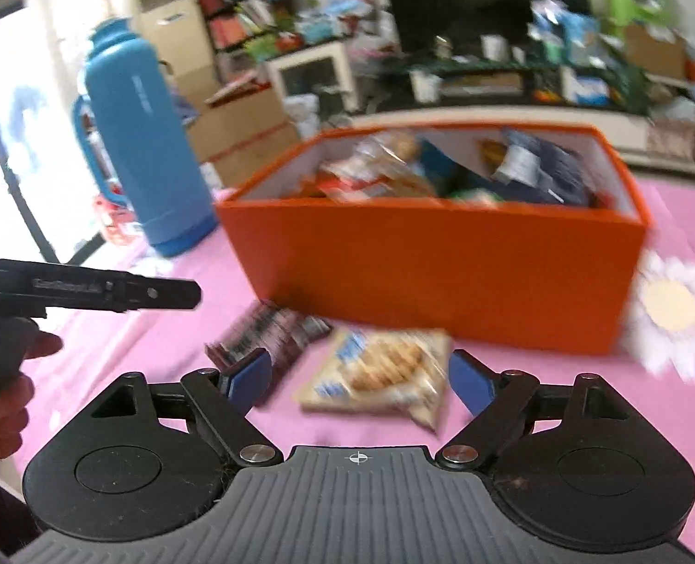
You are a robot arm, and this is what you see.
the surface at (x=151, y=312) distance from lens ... 35.4 centimetres
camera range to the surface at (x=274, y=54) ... 166.2 centimetres
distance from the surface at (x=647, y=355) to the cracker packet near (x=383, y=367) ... 18.2 centimetres
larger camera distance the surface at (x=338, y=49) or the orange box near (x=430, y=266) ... the surface at (x=338, y=49)
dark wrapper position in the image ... (x=264, y=339)
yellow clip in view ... no
